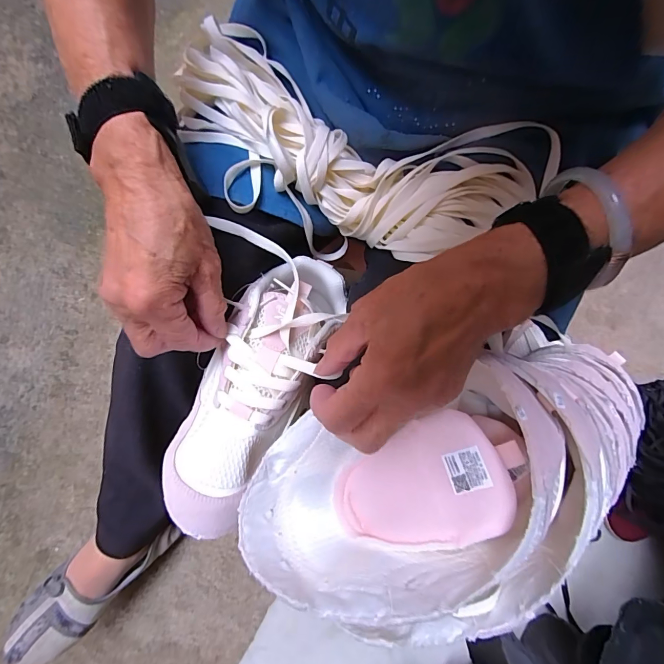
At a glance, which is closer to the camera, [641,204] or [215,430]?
[641,204]

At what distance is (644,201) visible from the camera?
0.610 feet

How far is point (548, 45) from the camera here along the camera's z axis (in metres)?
0.237

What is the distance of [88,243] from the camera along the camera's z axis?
27.04 inches

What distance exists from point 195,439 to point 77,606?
0.381m

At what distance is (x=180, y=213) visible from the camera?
8.89 inches

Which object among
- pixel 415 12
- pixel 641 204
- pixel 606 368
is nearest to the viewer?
pixel 641 204

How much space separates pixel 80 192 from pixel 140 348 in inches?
24.93

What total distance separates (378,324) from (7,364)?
2.338ft

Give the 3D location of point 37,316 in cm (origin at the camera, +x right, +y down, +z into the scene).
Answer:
(-50.7, -2.7, 65.5)

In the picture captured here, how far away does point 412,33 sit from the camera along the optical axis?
23.8 centimetres

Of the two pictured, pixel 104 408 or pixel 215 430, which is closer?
pixel 215 430

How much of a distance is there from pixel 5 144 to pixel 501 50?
35.47 inches

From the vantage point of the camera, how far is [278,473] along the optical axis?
271 mm

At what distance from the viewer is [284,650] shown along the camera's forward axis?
1.830ft

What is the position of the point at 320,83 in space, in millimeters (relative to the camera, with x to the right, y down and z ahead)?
(-9, -198, 302)

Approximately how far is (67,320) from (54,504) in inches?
11.70

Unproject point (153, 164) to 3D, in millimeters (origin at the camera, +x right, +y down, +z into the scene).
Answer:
(-103, -96, 219)

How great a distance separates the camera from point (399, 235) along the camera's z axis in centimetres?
31.7

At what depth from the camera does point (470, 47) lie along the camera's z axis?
0.242 metres

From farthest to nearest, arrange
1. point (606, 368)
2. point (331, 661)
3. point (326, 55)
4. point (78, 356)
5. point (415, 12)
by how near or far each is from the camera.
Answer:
point (78, 356) → point (331, 661) → point (606, 368) → point (326, 55) → point (415, 12)

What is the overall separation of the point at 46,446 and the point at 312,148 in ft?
2.074

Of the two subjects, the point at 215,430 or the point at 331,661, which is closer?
the point at 215,430
